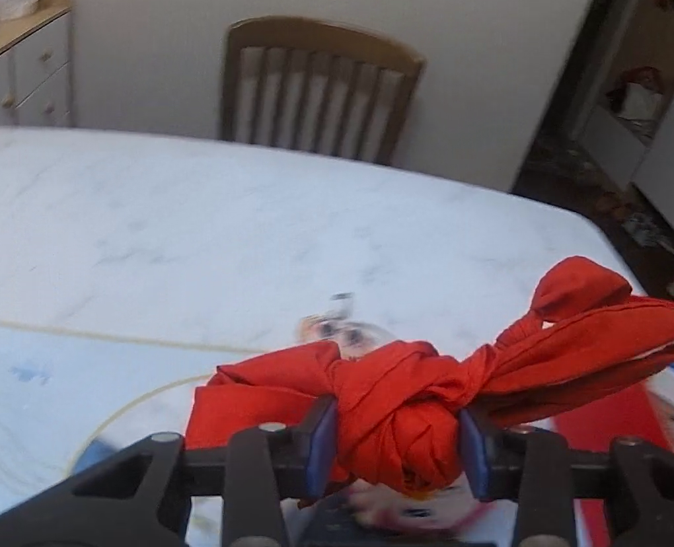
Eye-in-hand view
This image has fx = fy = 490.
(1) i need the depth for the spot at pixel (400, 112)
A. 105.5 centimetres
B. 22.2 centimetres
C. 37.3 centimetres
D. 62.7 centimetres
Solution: A. 105.5 centimetres
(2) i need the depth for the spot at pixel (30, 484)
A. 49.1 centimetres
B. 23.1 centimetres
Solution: B. 23.1 centimetres
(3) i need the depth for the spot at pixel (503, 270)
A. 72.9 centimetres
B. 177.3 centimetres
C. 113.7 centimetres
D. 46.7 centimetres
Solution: D. 46.7 centimetres
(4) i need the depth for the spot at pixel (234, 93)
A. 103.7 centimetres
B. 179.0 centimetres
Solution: A. 103.7 centimetres
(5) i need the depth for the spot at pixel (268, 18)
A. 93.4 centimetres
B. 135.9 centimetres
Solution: A. 93.4 centimetres
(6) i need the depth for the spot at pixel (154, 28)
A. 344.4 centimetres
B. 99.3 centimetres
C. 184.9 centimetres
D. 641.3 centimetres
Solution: B. 99.3 centimetres
